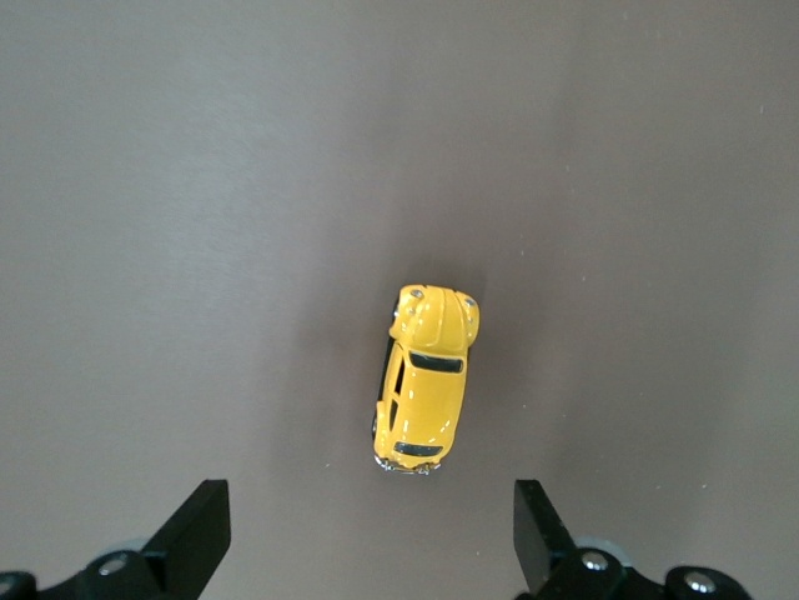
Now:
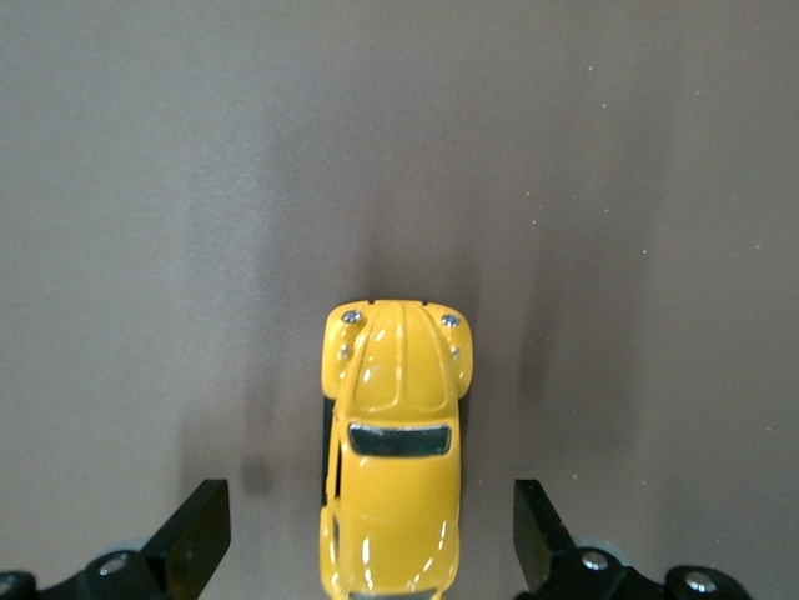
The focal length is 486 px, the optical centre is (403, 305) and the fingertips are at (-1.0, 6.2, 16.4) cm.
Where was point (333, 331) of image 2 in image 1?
[405, 300]
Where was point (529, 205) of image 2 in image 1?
[521, 243]
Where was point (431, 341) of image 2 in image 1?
[458, 312]
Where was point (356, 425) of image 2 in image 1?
[413, 352]
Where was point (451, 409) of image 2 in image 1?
[463, 351]
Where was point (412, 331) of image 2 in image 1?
[448, 304]
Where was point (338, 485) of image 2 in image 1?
[399, 383]
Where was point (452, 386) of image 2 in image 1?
[466, 339]
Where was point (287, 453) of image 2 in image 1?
[357, 364]
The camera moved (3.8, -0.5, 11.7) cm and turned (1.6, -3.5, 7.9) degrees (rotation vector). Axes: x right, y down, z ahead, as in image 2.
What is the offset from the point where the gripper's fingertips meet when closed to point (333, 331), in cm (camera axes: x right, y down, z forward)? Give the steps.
Match in image 1: (405, 300)
Lens distortion: small
With the camera's turn undone = (405, 300) rotated by (-1.6, 3.5, -7.9) degrees = (435, 311)
Disparity in x = 435 - 333 = 102 px
Pixels from centre = 435 - 403 = 32 px
Depth = (focal length · move right - pixels from centre · move ahead) / disparity = (486 · 3.8 - 32 · 11.7) / 102 = (1846.8 - 374.4) / 102 = 1472.4 / 102 = 14.4 cm
Right of the camera = (x - centre x) · depth / focal length = (333 - 403) · 14.4 / 486 = -2.1 cm
Down from the camera = (y - centre y) · depth / focal length = (331 - 305) · 14.4 / 486 = 0.8 cm
Offset = (right, down, depth) - fingertips = (-2.1, 0.8, 14.4) - (-1.0, 6.2, 16.4) = (-1.1, -5.4, -2.0) cm
Between the fingers? no
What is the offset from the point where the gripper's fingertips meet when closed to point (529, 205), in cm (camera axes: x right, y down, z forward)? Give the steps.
Match in image 1: (521, 243)
Lens distortion: small
With the camera's turn undone = (521, 243) rotated by (-1.6, 3.5, -7.9) degrees = (543, 238)
Disparity in y = 238 - 205 = 33 px
Pixels from centre = 238 - 305 = -67 px
Depth = (focal length · move down - pixels from centre · move ahead) / disparity = (486 · (-0.5) - (-67) · 11.7) / 33 = (-243 - (-783.9)) / 33 = 540.9 / 33 = 16.4 cm
Right of the camera = (x - centre x) · depth / focal length = (529 - 403) · 16.4 / 486 = 4.3 cm
Down from the camera = (y - centre y) · depth / focal length = (205 - 305) · 16.4 / 486 = -3.4 cm
Offset = (right, down, depth) - fingertips = (4.3, -3.4, 16.4) - (-1.0, 6.2, 16.4) = (5.3, -9.6, 0.0) cm
Between the fingers? no
